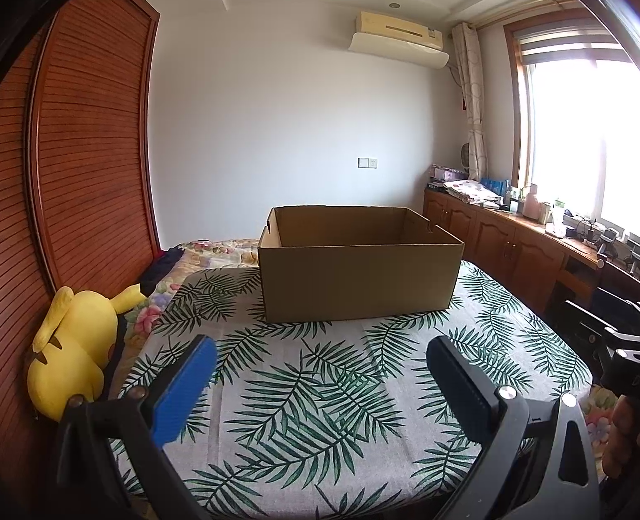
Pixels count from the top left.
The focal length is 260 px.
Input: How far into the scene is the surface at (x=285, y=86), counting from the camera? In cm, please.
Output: 171 cm
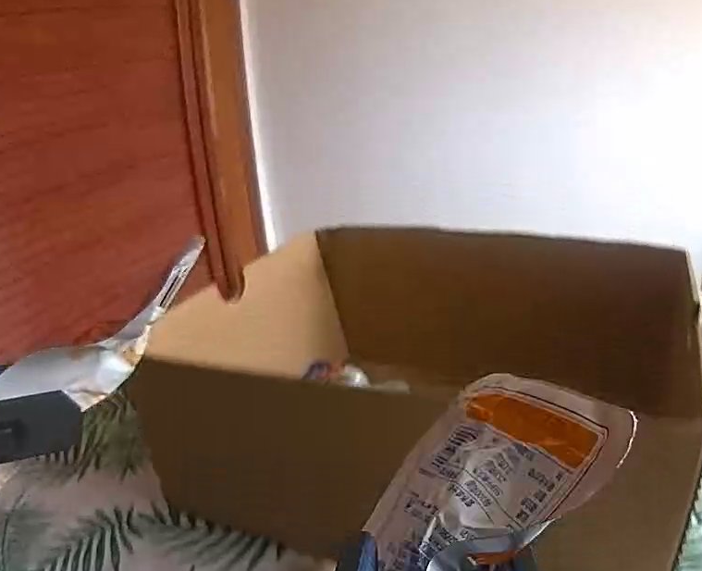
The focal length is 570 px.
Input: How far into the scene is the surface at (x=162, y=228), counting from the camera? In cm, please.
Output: 122 cm
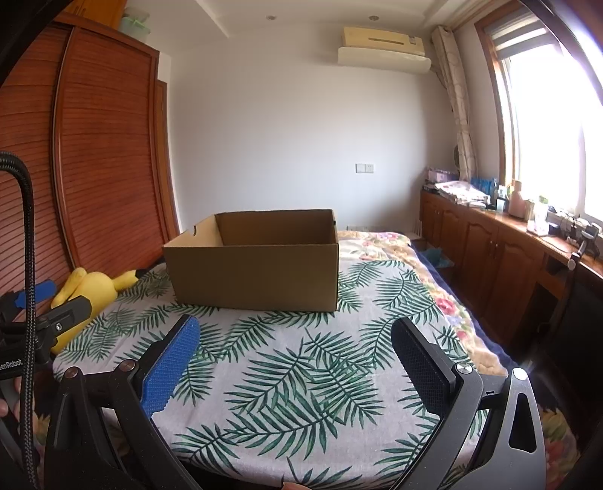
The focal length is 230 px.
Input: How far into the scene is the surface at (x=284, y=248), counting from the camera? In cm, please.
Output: 34 cm
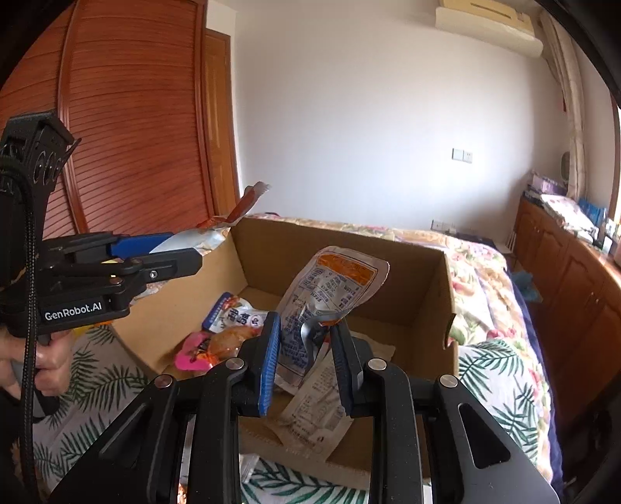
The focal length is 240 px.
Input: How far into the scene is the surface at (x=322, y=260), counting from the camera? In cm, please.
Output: 13 cm
